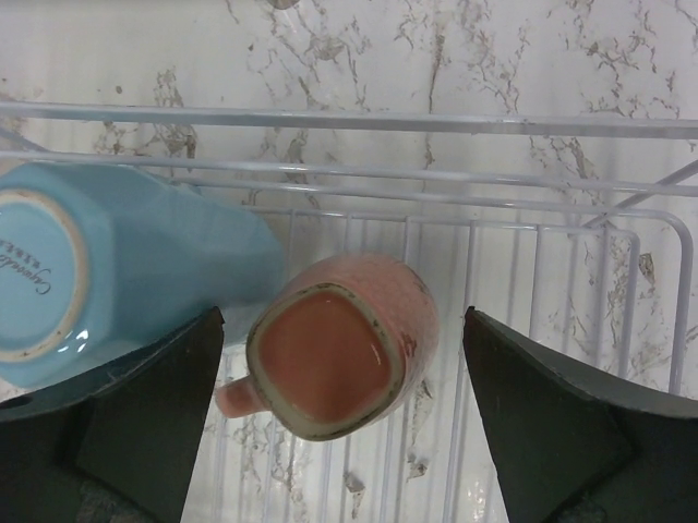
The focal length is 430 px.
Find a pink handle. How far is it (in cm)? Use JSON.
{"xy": [238, 400], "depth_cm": 13.1}
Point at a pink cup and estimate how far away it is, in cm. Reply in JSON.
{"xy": [345, 342], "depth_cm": 12.4}
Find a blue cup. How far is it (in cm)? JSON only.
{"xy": [115, 253], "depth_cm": 11.2}
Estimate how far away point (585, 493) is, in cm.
7.4
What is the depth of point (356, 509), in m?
0.232
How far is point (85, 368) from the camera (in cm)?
11.4
